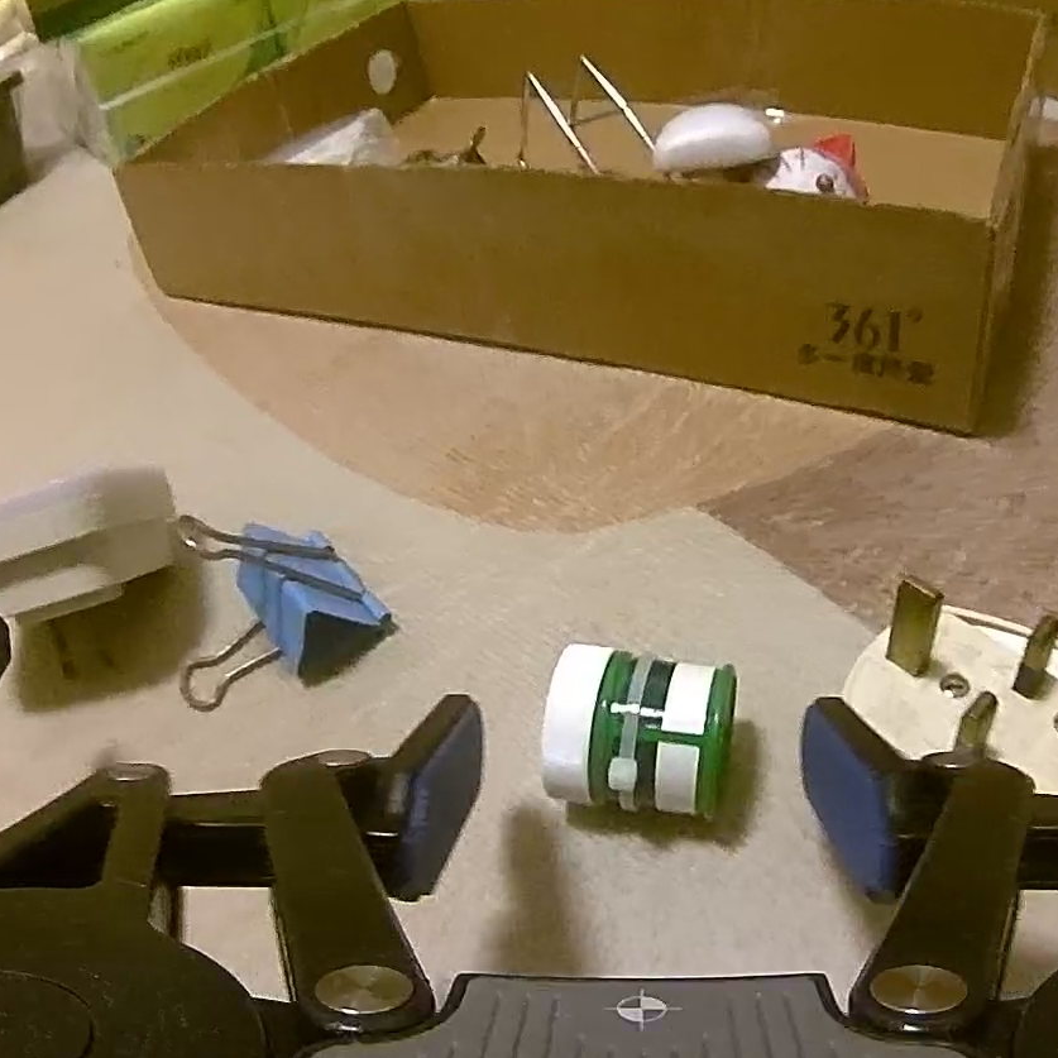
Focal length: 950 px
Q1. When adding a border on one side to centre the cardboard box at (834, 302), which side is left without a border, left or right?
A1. left

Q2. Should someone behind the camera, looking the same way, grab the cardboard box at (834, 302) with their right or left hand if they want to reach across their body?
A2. left

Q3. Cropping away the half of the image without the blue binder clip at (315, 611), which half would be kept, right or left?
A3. left

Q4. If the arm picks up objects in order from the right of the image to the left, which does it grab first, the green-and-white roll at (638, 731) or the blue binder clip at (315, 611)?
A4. the green-and-white roll

